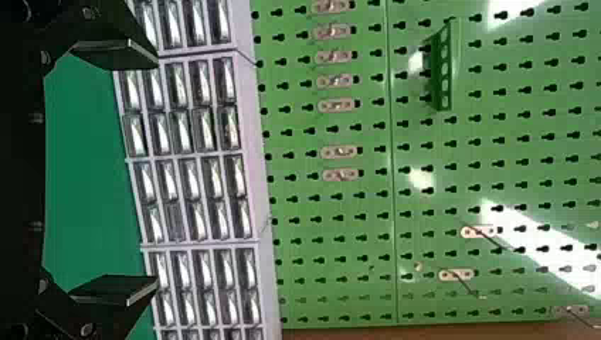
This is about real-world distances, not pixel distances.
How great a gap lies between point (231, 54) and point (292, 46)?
0.604 ft

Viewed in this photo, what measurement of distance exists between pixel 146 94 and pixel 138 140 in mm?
81

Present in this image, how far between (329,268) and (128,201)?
1.460 feet

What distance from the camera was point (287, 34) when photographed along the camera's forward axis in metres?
0.638

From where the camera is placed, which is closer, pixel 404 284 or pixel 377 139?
pixel 377 139

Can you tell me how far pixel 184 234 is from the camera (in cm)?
56.1

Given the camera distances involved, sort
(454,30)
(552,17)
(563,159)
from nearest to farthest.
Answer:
(454,30) < (552,17) < (563,159)

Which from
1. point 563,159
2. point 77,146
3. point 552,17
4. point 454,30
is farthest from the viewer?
point 563,159

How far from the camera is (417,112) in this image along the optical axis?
644mm

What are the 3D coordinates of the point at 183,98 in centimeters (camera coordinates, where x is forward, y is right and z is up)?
(51.5, -20.0, 12.6)

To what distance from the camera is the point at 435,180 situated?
2.177 ft

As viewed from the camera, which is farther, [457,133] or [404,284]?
[404,284]

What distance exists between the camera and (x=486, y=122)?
63.7cm

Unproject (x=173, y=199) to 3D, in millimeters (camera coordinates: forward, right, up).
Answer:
(551, -231, -47)

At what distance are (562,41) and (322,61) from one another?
0.476 metres

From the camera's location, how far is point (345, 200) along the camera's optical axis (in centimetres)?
68.5

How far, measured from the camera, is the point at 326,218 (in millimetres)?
695

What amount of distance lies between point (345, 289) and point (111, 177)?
540mm

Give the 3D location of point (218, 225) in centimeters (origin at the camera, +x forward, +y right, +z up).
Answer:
(56.3, -15.2, -9.8)

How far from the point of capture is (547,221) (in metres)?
0.660

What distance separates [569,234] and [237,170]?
28.36 inches

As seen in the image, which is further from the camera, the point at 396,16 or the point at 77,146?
the point at 396,16

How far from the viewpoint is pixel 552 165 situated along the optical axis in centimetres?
64.1
